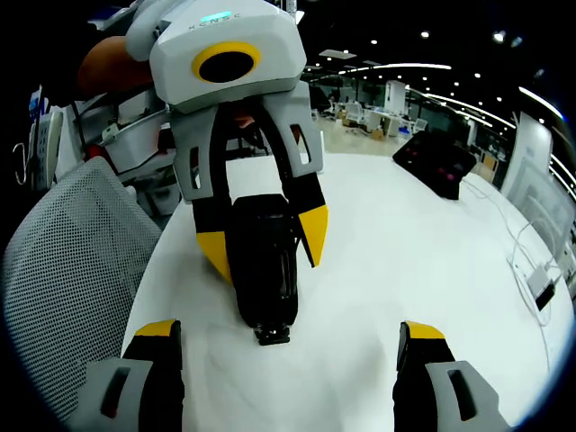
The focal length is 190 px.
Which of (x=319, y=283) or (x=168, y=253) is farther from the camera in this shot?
(x=168, y=253)

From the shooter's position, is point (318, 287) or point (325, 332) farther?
point (318, 287)

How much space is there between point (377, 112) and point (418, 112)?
1.832m

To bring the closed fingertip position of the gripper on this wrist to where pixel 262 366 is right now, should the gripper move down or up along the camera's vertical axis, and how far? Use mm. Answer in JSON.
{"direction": "down", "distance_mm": 44}

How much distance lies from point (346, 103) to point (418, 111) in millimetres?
2037

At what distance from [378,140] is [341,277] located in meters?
3.662

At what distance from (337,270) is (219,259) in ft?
0.385

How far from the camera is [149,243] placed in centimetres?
22.9

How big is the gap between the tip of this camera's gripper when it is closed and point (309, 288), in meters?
0.051

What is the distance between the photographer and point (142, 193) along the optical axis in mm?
1181

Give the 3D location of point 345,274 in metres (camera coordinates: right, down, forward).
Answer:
(0.057, 0.047, 0.185)

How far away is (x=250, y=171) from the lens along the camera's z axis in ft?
1.310

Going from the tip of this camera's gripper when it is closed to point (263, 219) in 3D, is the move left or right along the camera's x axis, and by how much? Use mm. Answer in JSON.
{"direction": "left", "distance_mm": 20}

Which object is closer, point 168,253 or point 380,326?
point 380,326

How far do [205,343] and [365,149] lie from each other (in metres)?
2.944

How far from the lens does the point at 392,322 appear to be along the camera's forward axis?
0.457ft

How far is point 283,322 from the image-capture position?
12.9 cm

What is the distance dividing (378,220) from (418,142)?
1.194 feet

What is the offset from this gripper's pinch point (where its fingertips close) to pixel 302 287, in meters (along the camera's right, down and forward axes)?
(0.009, -0.006, 0.050)

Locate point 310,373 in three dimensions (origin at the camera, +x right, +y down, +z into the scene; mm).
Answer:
(16, 109, 113)

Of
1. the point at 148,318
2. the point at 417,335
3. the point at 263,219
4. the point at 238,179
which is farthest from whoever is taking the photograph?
the point at 238,179

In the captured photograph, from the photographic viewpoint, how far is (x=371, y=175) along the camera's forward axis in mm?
374

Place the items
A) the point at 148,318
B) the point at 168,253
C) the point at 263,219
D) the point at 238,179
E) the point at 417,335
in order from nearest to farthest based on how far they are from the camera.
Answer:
the point at 417,335 < the point at 263,219 < the point at 148,318 < the point at 168,253 < the point at 238,179

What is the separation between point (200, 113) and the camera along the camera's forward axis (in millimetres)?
97

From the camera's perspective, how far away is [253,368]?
0.379 ft

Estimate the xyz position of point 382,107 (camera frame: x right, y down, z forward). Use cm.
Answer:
(247.5, -322.3, 385.4)

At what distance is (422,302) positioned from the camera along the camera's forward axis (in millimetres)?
150
